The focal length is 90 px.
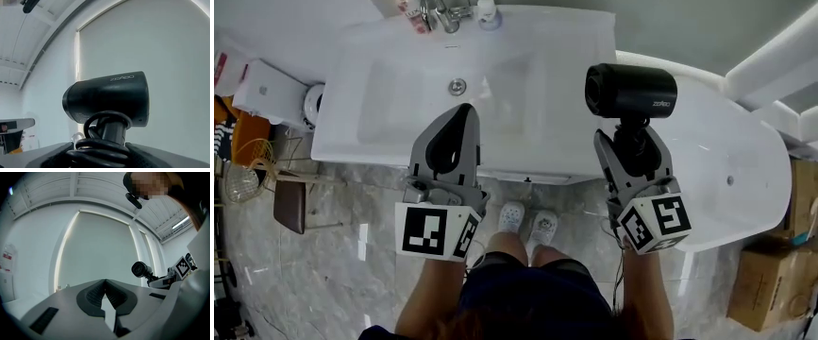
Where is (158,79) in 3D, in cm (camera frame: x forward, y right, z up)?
(63.5, 40.9, 4.6)

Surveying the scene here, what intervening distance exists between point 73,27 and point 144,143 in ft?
6.213

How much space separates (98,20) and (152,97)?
1358 millimetres

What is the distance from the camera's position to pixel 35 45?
1.796 metres

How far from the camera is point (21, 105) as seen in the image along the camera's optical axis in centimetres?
273.3

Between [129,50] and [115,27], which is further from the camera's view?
[115,27]

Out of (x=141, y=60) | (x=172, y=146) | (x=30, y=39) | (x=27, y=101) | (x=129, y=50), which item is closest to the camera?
(x=172, y=146)

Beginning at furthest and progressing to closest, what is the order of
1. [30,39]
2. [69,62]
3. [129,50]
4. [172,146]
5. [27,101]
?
[27,101] > [30,39] > [69,62] > [129,50] > [172,146]

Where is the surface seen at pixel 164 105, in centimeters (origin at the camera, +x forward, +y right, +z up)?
(55.8, 43.1, -14.0)

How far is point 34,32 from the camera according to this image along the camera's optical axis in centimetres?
150.0

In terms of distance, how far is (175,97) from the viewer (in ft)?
1.744

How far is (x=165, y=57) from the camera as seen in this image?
0.645 metres

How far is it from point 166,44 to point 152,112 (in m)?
0.574

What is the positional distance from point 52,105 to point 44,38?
145.8 cm

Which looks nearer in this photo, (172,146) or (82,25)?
(172,146)

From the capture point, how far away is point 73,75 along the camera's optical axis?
3.597 feet

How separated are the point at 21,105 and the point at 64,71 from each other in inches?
134.70

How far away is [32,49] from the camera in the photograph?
1.874 meters

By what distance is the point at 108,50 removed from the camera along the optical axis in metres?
0.987

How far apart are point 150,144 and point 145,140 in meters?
0.047

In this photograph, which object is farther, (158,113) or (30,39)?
(30,39)

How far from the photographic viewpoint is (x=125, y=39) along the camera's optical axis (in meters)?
0.899

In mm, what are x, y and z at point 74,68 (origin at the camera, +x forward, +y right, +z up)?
(1157, -409, 221)
